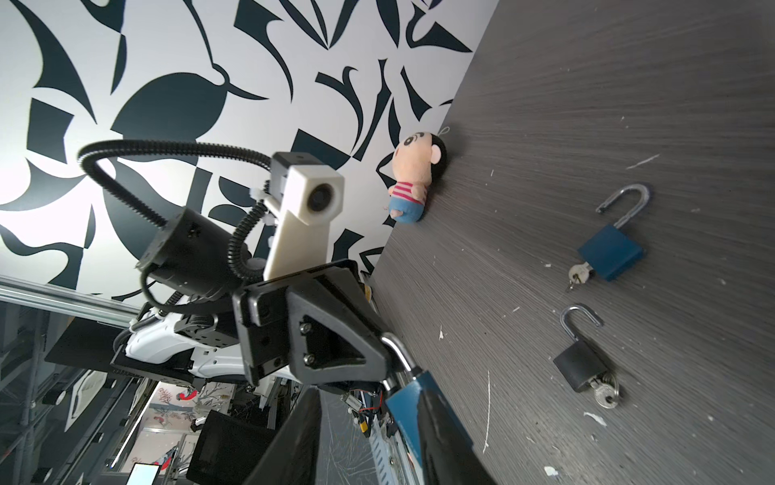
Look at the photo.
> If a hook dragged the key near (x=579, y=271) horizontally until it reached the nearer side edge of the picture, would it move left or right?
right
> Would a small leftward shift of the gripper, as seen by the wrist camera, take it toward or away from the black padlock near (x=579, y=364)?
away from
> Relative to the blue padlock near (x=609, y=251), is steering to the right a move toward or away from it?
toward
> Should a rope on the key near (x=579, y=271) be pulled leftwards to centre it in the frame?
yes
